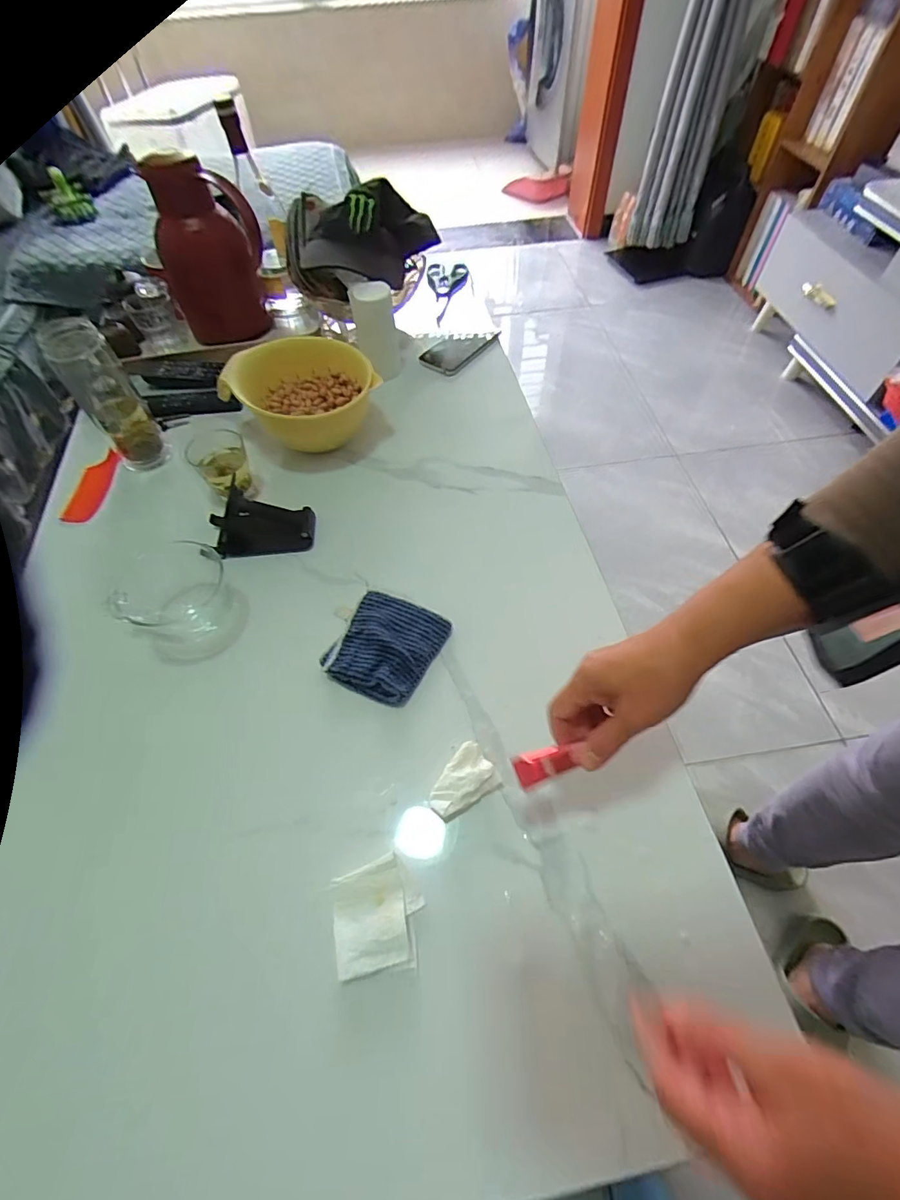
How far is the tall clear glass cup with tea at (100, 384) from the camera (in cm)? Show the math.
Opposite edges: (52, 319), (157, 466)
Real span ≈ 24.2 cm
Span in pixels = sqrt((157 - 52)^2 + (466 - 319)^2) = 181 px
Focal length ≈ 500 px
Depth = focal length * real span / span in pixels = 500 * 24.2 / 181 = 66.9 cm
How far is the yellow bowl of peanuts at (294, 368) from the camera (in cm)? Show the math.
Opposite edges: (218, 382), (381, 382)
Real span ≈ 23.0 cm
Span in pixels = 381 - 218 = 163 px
Depth = focal length * real span / span in pixels = 500 * 23.0 / 163 = 70.6 cm
